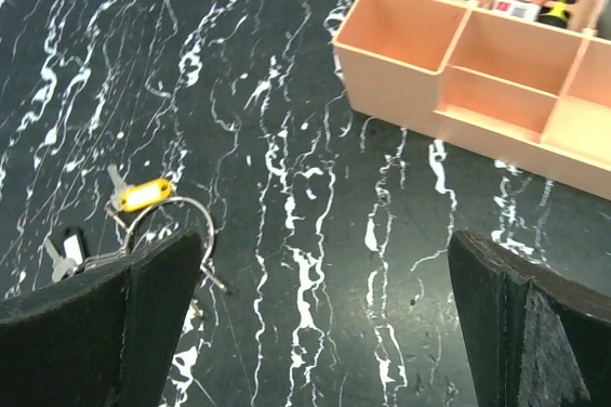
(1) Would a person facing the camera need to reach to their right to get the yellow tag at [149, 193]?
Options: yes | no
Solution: yes
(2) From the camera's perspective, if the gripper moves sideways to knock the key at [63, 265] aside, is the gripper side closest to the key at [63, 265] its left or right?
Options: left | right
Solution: left
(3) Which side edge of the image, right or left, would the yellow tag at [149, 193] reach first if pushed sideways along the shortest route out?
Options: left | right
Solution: left
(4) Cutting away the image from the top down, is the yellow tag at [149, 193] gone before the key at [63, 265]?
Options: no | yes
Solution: yes
